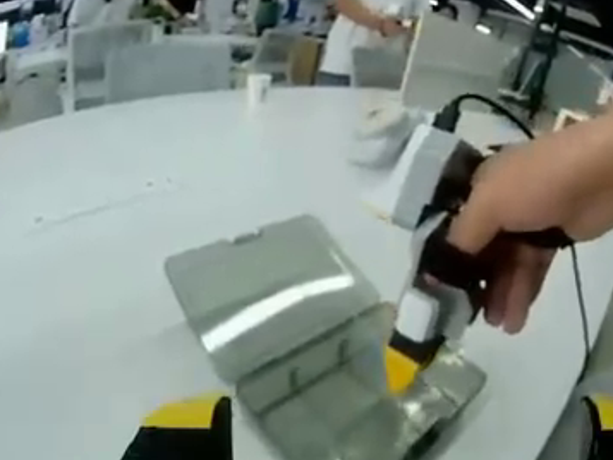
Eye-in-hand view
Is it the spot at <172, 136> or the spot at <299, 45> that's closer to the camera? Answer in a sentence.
The nearer one is the spot at <172, 136>.
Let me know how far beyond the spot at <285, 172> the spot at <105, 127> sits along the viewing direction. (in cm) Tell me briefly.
13 centimeters more distance.
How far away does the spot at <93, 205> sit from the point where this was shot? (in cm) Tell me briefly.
49 centimeters or so.
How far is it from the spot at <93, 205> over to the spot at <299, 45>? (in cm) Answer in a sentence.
It comes to 289 centimeters.
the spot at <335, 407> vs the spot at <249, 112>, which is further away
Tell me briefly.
The spot at <249, 112>, I'd say.
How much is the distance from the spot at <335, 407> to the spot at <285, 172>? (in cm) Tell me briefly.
45 centimeters
